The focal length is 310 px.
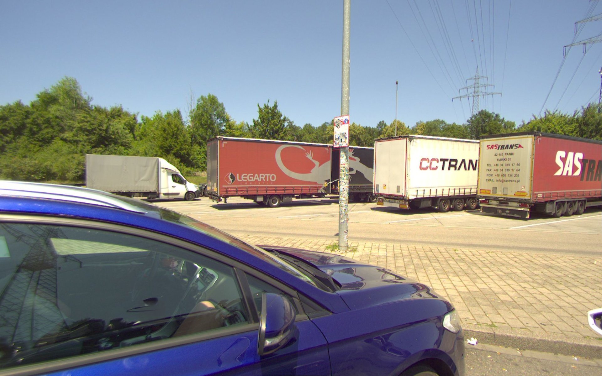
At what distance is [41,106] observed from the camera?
4298 centimetres

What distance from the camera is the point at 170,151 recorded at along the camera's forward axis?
38.1m

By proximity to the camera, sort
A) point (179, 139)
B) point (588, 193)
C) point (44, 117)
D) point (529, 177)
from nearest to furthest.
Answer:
point (529, 177), point (588, 193), point (179, 139), point (44, 117)

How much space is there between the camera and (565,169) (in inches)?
634

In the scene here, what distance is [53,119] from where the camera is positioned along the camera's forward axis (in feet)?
139

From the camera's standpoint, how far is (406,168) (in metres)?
15.9

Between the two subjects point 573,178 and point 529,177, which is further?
point 573,178

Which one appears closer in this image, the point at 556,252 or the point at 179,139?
the point at 556,252

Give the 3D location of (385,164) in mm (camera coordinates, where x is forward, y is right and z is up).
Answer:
(16995, 4540, 1361)

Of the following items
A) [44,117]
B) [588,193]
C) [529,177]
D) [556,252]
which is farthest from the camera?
[44,117]

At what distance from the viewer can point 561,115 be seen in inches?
1462

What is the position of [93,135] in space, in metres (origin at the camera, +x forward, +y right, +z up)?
(35.68, -24.28, 6.07)

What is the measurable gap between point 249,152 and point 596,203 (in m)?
22.0

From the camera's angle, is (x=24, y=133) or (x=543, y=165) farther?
(x=24, y=133)

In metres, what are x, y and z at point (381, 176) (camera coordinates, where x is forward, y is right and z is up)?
(17.37, 4.39, 0.74)

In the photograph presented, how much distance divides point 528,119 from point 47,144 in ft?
192

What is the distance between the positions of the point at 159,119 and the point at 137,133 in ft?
13.8

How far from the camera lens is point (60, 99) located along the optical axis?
3909 centimetres

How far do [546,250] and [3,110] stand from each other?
174 ft

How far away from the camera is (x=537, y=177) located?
14722 millimetres

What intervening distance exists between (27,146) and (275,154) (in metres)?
36.5

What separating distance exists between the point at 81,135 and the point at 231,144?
94.3ft

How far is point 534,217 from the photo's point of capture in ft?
48.8
